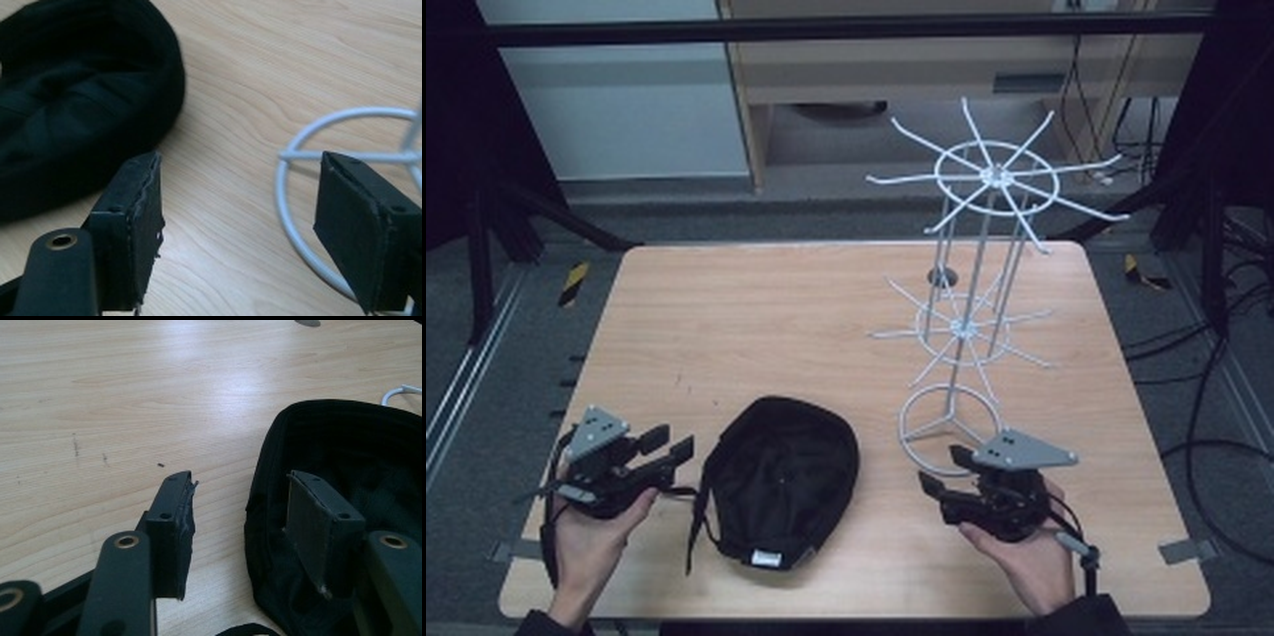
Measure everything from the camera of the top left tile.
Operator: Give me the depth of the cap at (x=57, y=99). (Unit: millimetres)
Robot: The camera is 239 millimetres from the cap at (x=57, y=99).
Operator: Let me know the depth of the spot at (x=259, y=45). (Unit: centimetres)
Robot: Somewhere near 30 centimetres.
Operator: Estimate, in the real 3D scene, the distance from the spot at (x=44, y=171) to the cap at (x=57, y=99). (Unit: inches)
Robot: Approximately 3 inches.
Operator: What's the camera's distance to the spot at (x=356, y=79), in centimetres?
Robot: I'd estimate 26 centimetres.
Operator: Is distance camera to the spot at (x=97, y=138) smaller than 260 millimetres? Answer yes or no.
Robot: yes
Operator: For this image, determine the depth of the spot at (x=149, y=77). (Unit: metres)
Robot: Depth: 0.25 metres.
